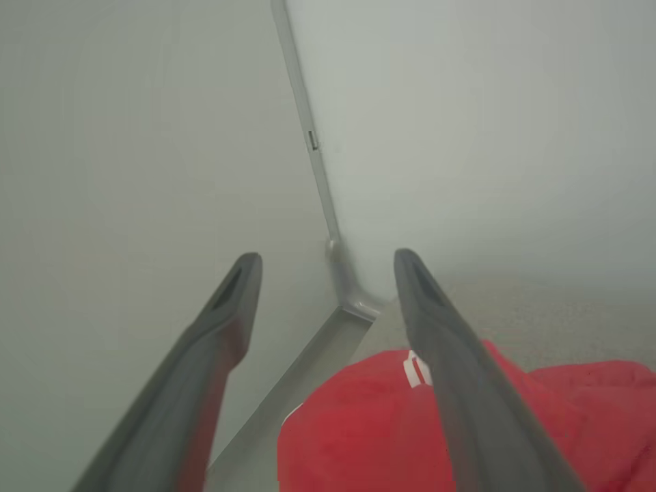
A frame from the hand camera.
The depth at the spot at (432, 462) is 185 millimeters.
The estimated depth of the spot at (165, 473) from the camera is 54 millimeters.
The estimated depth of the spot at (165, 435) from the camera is 58 millimeters.
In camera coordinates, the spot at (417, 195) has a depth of 563 millimeters.
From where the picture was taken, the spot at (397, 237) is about 641 millimeters away.
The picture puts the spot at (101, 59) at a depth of 354 millimeters.
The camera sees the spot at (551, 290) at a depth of 495 millimeters.
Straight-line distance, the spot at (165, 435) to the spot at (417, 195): 549 millimeters.
